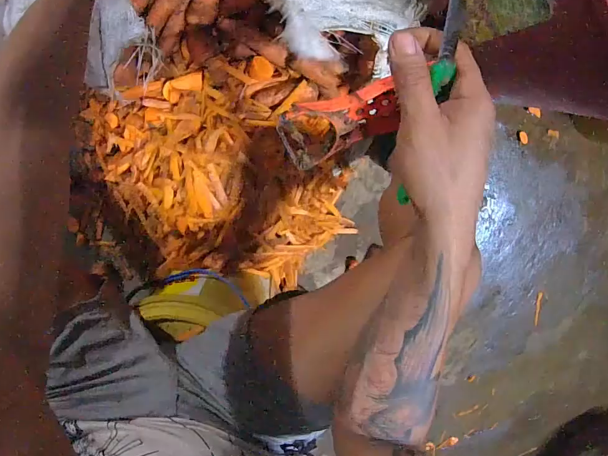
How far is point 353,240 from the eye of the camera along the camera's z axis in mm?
854

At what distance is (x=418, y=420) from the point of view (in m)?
0.31

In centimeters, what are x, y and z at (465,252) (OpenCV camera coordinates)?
(11.2, 1.6, 24.6)

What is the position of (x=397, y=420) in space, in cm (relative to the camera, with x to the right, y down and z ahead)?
(9.2, 17.0, 30.6)

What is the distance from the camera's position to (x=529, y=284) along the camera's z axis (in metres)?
0.89

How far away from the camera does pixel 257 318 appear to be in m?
0.49

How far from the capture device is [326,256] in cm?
83.7

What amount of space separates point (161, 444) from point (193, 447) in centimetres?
3.7

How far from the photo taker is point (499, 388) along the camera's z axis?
3.248ft

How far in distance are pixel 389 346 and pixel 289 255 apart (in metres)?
0.50

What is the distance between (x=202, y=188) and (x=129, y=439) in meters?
0.37

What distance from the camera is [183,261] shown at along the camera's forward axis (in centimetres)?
68.9

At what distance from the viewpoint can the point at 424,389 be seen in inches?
11.75

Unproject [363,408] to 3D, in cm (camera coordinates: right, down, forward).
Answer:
(5.9, 15.9, 31.3)

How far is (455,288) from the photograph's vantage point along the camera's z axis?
0.845ft
